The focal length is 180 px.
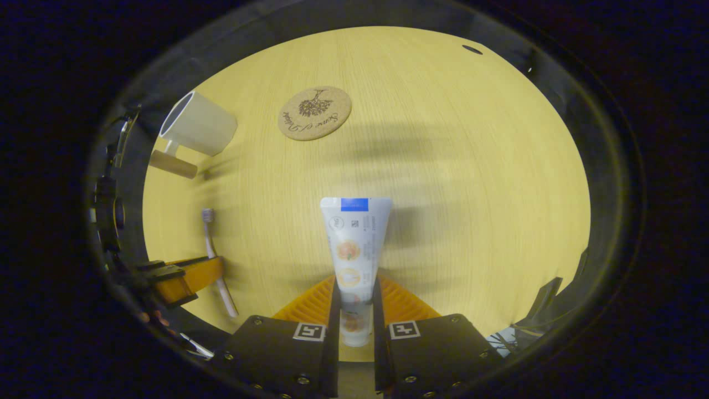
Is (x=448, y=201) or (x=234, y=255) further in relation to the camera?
(x=234, y=255)

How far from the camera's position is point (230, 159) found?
197 mm

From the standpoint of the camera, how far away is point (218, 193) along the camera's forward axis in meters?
0.198

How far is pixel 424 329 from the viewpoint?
6.6 centimetres

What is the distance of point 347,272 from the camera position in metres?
0.113

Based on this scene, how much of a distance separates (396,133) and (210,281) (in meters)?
0.284

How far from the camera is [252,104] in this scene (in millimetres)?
201

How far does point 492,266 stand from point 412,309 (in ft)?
0.362

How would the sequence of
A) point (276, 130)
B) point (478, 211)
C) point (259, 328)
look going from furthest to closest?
1. point (276, 130)
2. point (478, 211)
3. point (259, 328)

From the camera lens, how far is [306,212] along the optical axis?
171 mm

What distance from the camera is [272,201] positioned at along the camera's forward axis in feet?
0.588

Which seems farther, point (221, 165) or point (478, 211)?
point (221, 165)

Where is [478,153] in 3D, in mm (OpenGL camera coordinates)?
(129, 72, -139)

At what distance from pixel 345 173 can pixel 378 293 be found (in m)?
0.120

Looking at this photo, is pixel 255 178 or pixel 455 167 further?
pixel 255 178

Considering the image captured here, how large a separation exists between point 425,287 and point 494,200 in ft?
0.382

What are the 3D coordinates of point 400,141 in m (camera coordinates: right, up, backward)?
(0.049, 0.082, -0.156)

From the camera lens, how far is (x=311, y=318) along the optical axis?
0.086m

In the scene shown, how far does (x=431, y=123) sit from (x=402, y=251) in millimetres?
146

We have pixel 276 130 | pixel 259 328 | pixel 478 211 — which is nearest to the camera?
pixel 259 328

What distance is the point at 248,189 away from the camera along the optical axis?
0.187 meters

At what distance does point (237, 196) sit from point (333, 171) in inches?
4.85

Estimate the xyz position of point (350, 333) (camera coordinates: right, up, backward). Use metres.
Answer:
(0.002, -0.119, -0.132)
